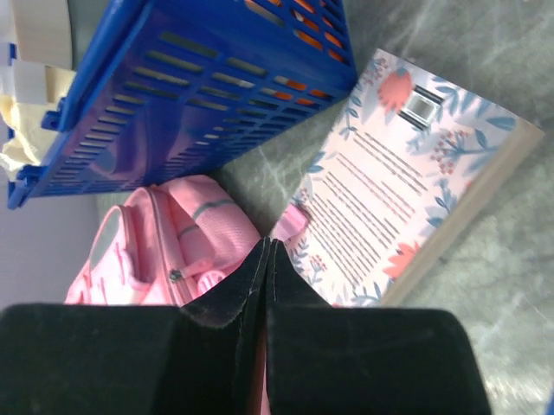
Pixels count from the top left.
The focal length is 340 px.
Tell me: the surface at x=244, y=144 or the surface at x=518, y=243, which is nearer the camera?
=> the surface at x=518, y=243
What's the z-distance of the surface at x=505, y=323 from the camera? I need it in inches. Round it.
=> 8 in
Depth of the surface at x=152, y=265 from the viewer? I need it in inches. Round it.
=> 13 in
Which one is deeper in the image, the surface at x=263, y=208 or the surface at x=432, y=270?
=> the surface at x=263, y=208
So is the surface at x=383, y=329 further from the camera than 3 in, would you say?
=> nope
